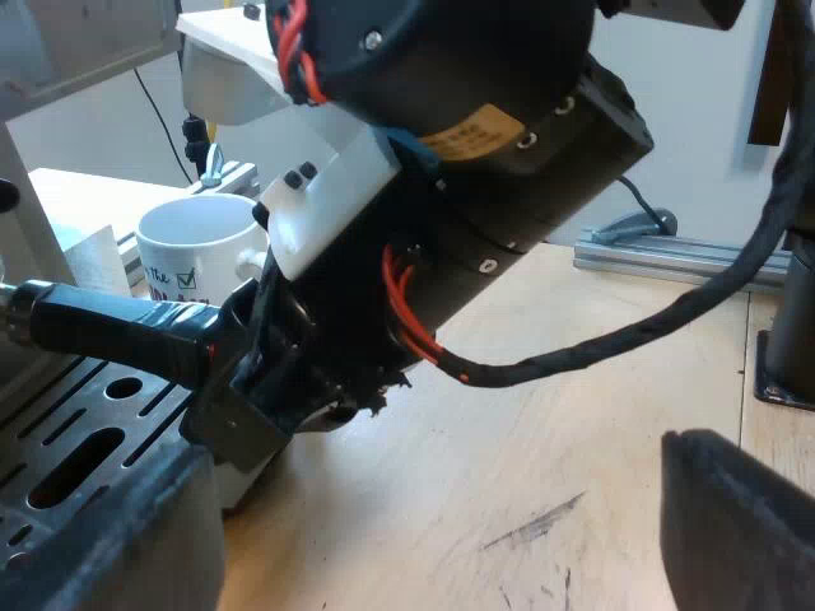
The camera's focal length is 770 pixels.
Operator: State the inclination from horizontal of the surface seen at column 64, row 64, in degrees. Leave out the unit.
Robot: 89
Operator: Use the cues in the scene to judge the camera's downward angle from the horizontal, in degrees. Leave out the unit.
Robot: 32
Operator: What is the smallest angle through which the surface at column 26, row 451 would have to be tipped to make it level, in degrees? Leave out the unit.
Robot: 1
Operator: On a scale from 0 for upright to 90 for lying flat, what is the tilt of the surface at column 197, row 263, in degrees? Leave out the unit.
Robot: 1
